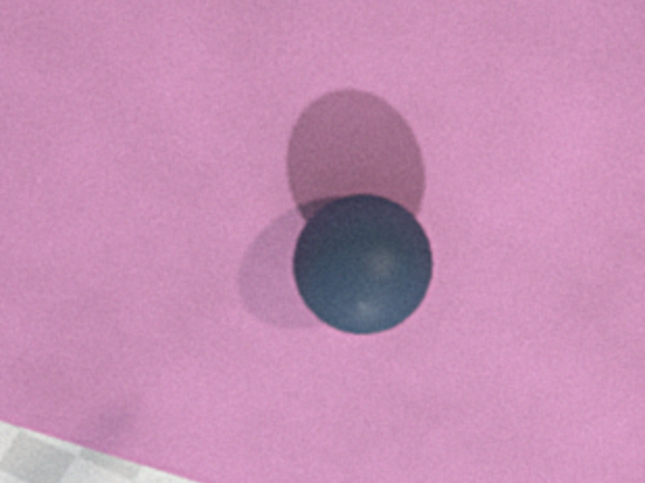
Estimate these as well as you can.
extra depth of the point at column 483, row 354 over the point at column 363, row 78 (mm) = 43
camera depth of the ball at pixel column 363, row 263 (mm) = 225
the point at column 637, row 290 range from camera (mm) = 265
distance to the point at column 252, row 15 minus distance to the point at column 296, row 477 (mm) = -80
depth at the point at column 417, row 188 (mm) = 252
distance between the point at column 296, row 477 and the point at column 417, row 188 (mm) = 113
